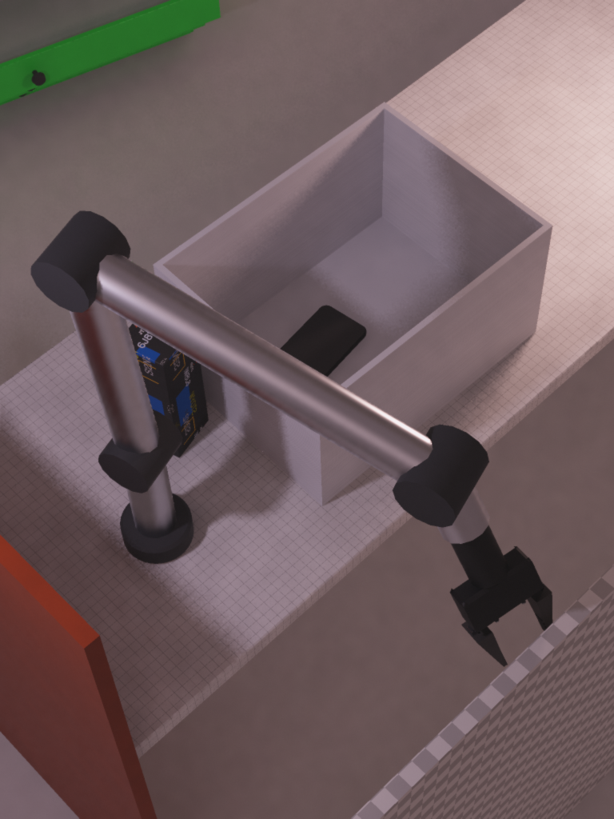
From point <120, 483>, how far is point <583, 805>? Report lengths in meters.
~1.03 meters
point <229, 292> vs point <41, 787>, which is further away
point <41, 787>
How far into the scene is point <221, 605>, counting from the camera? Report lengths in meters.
~1.90 meters
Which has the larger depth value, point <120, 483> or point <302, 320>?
point <302, 320>
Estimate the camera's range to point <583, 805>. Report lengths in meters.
~2.40 meters
